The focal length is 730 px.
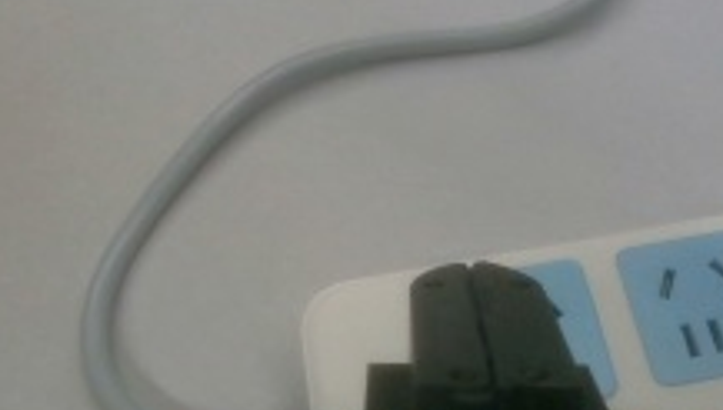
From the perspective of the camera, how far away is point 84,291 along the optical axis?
205mm

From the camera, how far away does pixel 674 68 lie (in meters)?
0.23

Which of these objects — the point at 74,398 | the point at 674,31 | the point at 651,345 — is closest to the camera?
the point at 651,345

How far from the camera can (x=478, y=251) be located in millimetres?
203

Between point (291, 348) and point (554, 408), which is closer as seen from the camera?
point (554, 408)

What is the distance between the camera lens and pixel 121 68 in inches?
9.51

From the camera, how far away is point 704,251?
16.6 cm

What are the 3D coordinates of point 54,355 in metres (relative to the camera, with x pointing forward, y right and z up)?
(0.197, -0.082, -0.041)

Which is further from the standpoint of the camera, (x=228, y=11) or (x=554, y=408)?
(x=228, y=11)

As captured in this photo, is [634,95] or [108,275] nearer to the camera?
[108,275]

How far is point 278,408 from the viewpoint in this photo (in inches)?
7.32

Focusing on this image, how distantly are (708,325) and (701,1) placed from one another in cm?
12.9

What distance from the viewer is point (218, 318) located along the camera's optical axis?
0.20m

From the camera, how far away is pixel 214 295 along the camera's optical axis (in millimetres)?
202

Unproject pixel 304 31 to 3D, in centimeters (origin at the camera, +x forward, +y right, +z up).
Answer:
(24.4, -1.8, 5.6)

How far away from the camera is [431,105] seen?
8.92 inches

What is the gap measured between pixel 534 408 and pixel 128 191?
0.17 meters

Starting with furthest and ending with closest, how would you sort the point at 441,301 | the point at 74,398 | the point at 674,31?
the point at 674,31, the point at 74,398, the point at 441,301

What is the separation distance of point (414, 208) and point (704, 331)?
86 millimetres

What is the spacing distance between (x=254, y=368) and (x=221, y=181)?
0.06 meters

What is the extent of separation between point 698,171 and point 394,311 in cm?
10.8

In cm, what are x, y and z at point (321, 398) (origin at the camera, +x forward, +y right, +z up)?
(15.7, -0.9, -4.2)

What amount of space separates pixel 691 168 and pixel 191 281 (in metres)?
0.15
